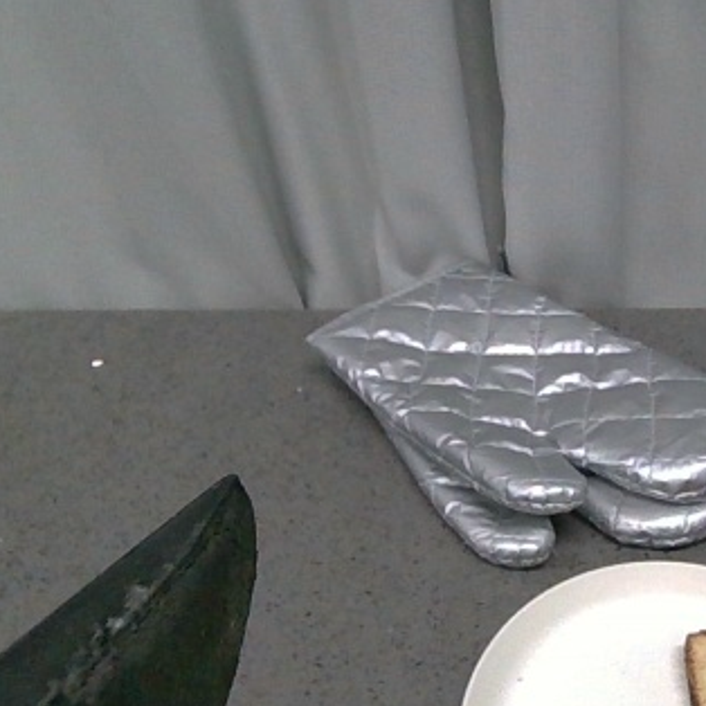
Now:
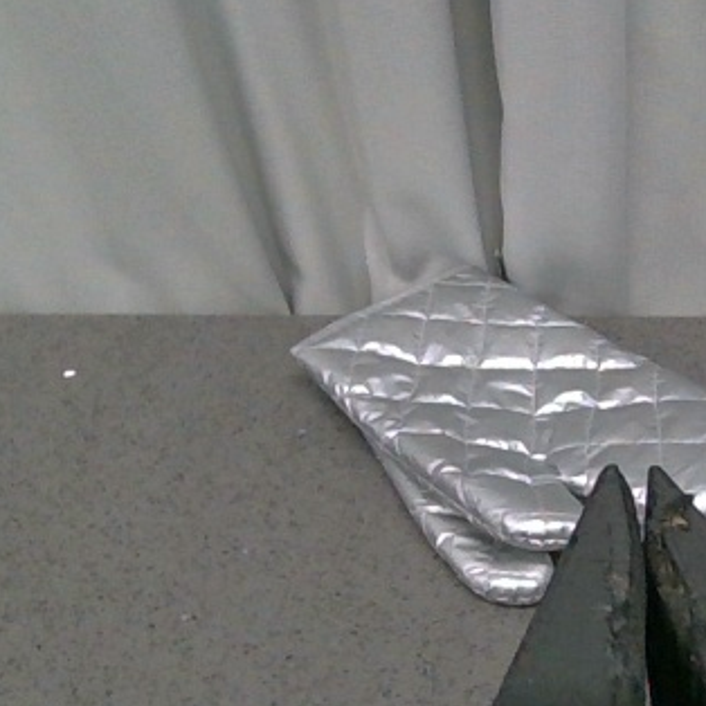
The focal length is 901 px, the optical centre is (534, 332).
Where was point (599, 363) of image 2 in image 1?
[596, 348]
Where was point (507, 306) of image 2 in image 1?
[509, 297]
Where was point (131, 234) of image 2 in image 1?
[154, 233]
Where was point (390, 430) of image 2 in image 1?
[400, 409]
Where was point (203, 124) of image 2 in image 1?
[223, 127]
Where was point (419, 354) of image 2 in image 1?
[427, 341]
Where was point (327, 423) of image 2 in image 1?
[340, 407]
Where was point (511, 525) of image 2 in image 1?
[514, 490]
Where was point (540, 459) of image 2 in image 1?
[541, 435]
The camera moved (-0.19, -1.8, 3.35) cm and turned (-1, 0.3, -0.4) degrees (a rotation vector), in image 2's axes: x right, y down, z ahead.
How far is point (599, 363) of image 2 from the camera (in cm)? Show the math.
Same point in image 1: (596, 348)
Lens distortion: small
Corrected for the turn = (596, 348) rotated by (1, -0.3, 0.4) degrees = (591, 333)
Parallax in y = 333 - 363 = -30 px
Pixels from centre = 333 - 332 = 1 px
Depth = (focal length * move down - pixels from centre * move ahead) / parallax = (901 * (-1.8) - 1 * 3.35) / (-30) = (-1621.8 - 3.35) / (-30) = -1625.15 / (-30) = 54.2 cm
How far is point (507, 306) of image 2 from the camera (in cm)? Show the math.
Same point in image 1: (509, 297)
Lens distortion: small
Corrected for the turn = (509, 297) rotated by (1, -0.3, 0.4) degrees = (505, 281)
Parallax in y = 281 - 306 = -25 px
Pixels from centre = 281 - 332 = -51 px
Depth = (focal length * move down - pixels from centre * move ahead) / parallax = (901 * (-1.8) - (-51) * 3.35) / (-25) = (-1621.8 - (-170.85)) / (-25) = -1450.95 / (-25) = 58.0 cm
